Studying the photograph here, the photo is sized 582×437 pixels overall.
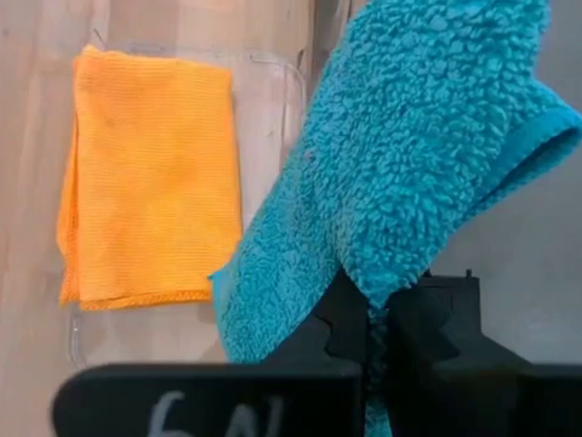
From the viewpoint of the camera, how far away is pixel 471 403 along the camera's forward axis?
0.134 ft

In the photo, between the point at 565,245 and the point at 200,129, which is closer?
the point at 200,129

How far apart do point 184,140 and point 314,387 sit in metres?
0.238

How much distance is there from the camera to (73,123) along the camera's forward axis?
27.5 centimetres

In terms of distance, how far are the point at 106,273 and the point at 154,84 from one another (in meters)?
0.117

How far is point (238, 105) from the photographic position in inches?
11.14

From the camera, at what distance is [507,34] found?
0.269 feet

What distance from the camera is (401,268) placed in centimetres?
8.7

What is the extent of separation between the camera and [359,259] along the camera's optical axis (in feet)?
0.290

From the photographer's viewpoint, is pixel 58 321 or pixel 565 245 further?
pixel 565 245

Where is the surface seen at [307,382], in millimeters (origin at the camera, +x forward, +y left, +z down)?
(35, -1, 14)

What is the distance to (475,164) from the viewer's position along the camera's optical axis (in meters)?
0.085

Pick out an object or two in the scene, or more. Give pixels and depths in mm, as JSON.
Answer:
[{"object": "folded orange towel", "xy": [150, 170], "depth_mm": 247}]

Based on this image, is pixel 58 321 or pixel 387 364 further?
pixel 58 321

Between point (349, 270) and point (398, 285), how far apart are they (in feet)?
0.038

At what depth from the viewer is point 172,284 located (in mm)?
240

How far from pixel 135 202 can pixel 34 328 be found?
0.105 meters

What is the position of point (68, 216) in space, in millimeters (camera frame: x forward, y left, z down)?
(243, 131, -1)
